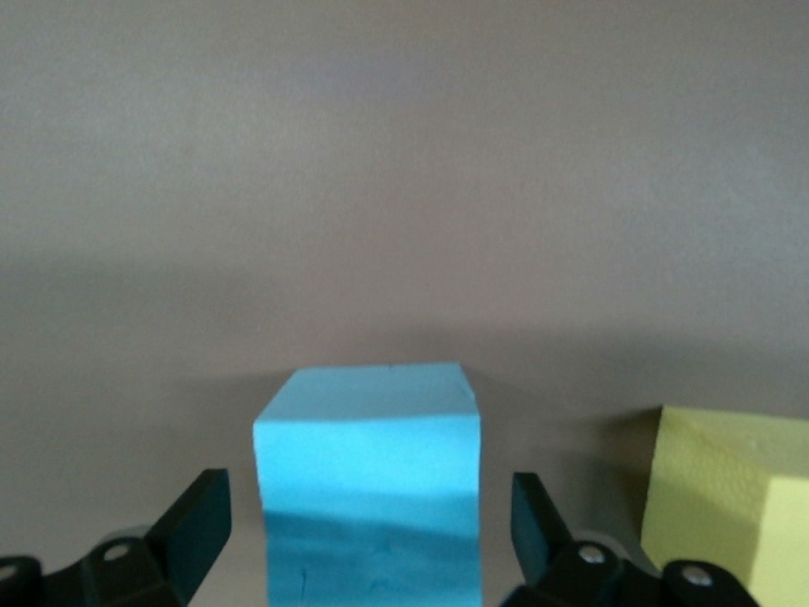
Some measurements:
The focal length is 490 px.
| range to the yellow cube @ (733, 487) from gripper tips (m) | 0.112 |
